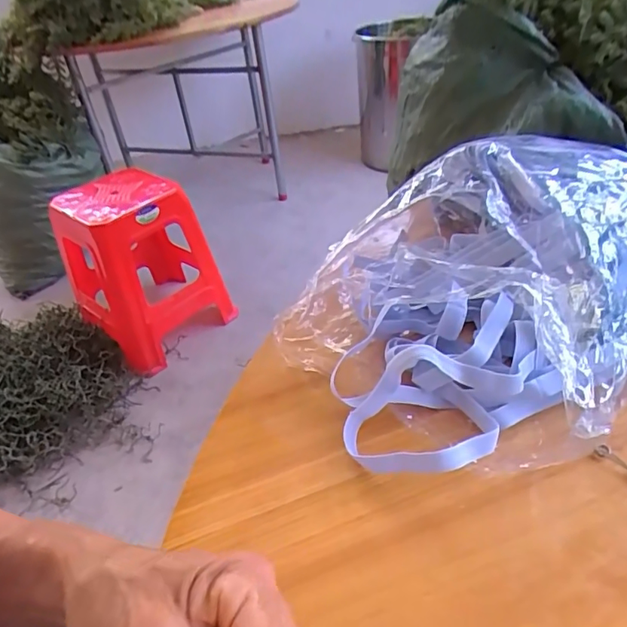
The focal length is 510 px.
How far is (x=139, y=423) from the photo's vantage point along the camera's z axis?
1.336m

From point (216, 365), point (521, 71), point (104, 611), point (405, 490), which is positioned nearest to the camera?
point (104, 611)

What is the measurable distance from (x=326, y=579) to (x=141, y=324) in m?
1.262

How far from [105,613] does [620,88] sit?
2.273 feet

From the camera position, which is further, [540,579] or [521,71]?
[521,71]

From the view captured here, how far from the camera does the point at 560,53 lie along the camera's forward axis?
61.3cm

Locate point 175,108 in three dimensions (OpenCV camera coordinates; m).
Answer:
(-0.668, -0.988, 2.475)

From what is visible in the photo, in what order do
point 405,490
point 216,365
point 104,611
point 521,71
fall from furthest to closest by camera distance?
point 216,365 → point 521,71 → point 405,490 → point 104,611

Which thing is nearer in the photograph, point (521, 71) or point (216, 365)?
point (521, 71)

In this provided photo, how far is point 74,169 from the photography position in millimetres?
1827

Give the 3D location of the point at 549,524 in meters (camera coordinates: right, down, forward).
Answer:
(0.120, 0.108, 0.262)

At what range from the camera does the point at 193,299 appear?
159.9 cm

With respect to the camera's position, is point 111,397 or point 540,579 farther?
point 111,397

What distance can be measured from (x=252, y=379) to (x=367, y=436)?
10.2 centimetres

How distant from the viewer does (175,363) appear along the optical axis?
153.6 centimetres

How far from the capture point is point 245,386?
37.1 cm

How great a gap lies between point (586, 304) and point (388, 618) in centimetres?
18.4

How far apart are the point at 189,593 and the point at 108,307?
137.9cm

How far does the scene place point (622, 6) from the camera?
1.981 ft

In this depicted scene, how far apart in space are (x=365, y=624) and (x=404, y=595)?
22 millimetres

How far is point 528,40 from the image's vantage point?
0.589 meters

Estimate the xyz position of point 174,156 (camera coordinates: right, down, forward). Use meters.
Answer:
(-0.715, -0.808, 2.635)

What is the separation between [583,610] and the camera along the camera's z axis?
0.229 metres
